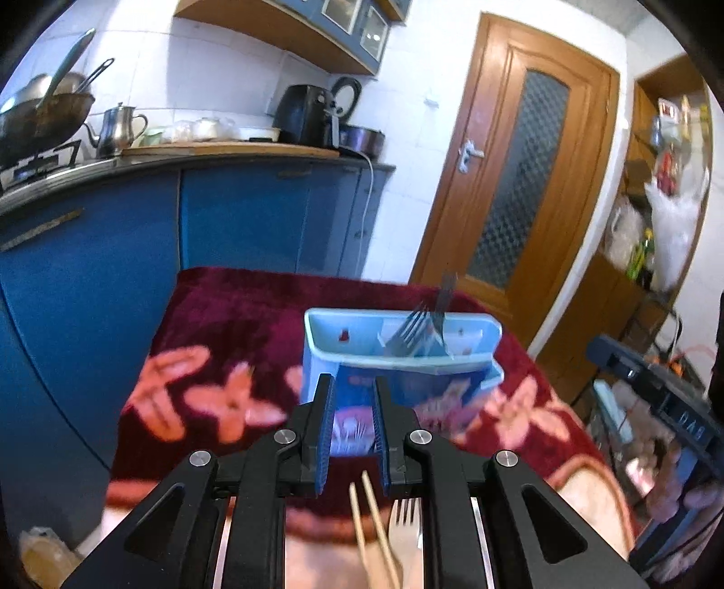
The surface at x=175, y=397 has a depth from the camera of 9.0 inches.
In camera coordinates, the surface at x=365, y=454 has a depth of 9.2 inches.
From where the picture was taken, the surface at x=434, y=234 is about 57.5 inches away.
Seen from the camera, the surface at x=265, y=249 lies at a depth of 30.0 inches.
Along the camera's viewing axis, the surface at x=494, y=220 is 51.3 inches out.
The image puts the surface at x=395, y=342 at a depth of 9.9 inches.
Taking depth into account, the surface at x=365, y=454 and the surface at x=175, y=397 are 7.7 inches apart.
The surface at x=186, y=391 sits 9.4 inches from the camera.
